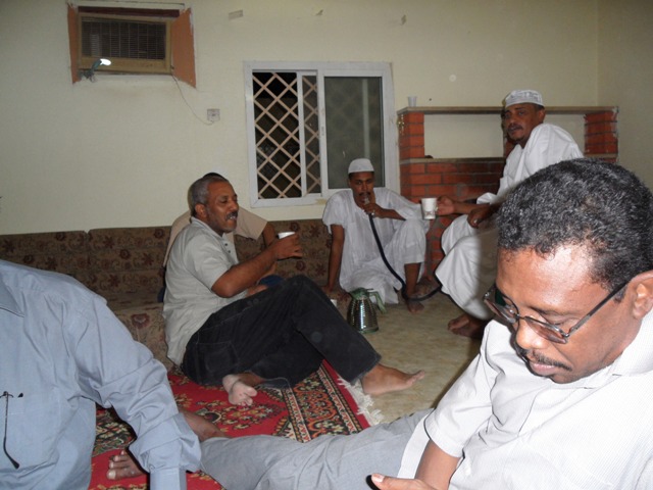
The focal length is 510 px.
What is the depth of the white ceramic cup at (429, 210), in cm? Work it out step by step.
Opposite edges: (429, 197), (429, 220)
Real size ~ 10.7 cm
Size in pixels = 220 - 197 = 23 px
Depth = focal length * real size / size in pixels = 510 * 10.7 / 23 = 237.3 cm
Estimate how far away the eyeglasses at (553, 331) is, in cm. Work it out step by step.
Opposite edges: (485, 293), (621, 292)
Real size ~ 16.2 cm
Size in pixels = sqrt((621 - 485)**2 + (293 - 292)**2) = 136 px
Depth = focal length * real size / size in pixels = 510 * 16.2 / 136 = 60.8 cm
